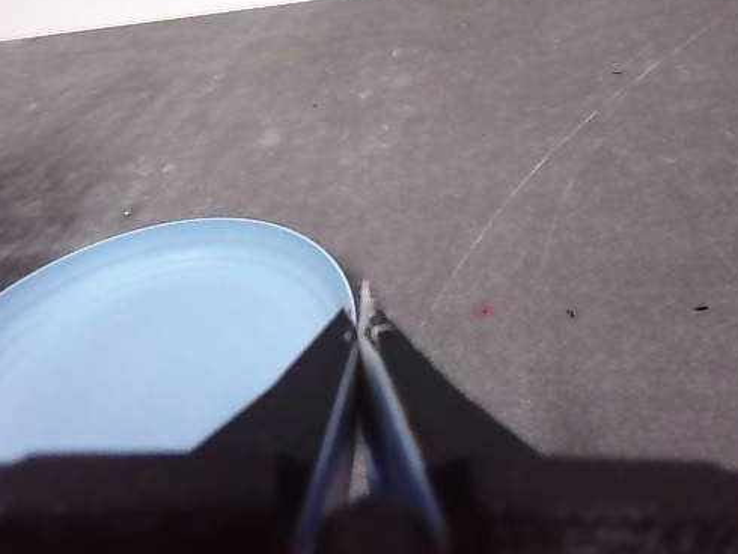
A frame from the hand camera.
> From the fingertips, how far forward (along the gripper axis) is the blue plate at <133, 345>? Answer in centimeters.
Approx. 15.8 cm.
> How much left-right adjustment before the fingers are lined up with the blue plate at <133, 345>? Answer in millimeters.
107 mm left.
